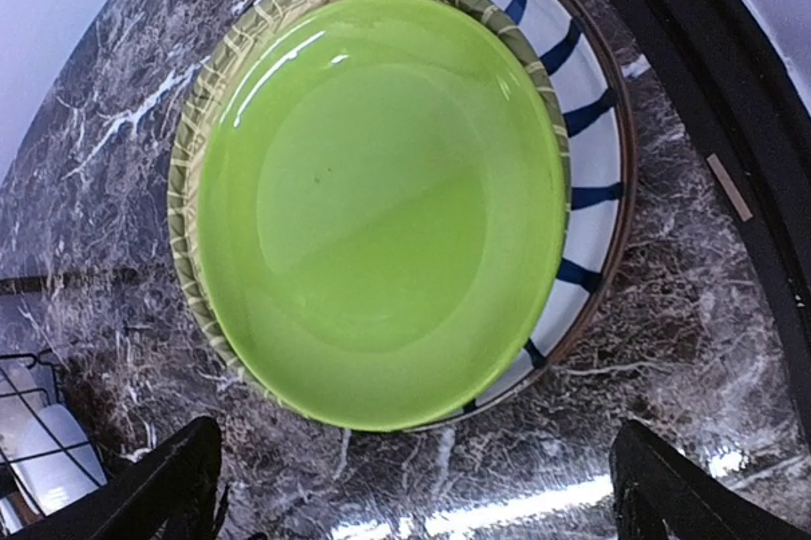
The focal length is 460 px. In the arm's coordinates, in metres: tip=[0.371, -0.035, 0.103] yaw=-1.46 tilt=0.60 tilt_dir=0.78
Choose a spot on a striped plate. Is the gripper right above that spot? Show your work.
Striped plate: at (554, 22)
Going straight down, the gripper lands at: (466, 399)
Error right in the picture ~ 0.025 m
Error up in the picture ~ 0.119 m
Picture right, in the arm's axes = (cos(yaw), sin(yaw)) = (cos(-1.46), sin(-1.46)) = (0.111, -0.994)
Picture up, in the arm's axes = (-sin(yaw), cos(yaw)) = (0.994, 0.111)
Move = error right * picture right + error up * picture up = 0.025 * (0.111, -0.994) + 0.119 * (0.994, 0.111) = (0.121, -0.012) m
Target = tip + move = (0.371, -0.035) + (0.121, -0.012) = (0.492, -0.047) m
Distance to move = sqrt(0.121**2 + (-0.012)**2) = 0.122 m
Lined up (within 0.02 m)? 0.122 >= 0.02, so no
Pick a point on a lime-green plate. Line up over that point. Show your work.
Lime-green plate: at (382, 199)
Going straight down, the gripper lands at: (466, 399)
Error right in the picture ~ -0.034 m
Error up in the picture ~ 0.060 m
Picture right, in the arm's axes = (cos(yaw), sin(yaw)) = (cos(-1.46), sin(-1.46)) = (0.111, -0.994)
Picture up, in the arm's axes = (-sin(yaw), cos(yaw)) = (0.994, 0.111)
Move = error right * picture right + error up * picture up = -0.034 * (0.111, -0.994) + 0.060 * (0.994, 0.111) = (0.056, 0.040) m
Target = tip + move = (0.371, -0.035) + (0.056, 0.040) = (0.427, 0.005) m
Distance to move = sqrt(0.056**2 + 0.040**2) = 0.069 m
Already lined up (within 0.02 m)? 0.069 >= 0.02, so no
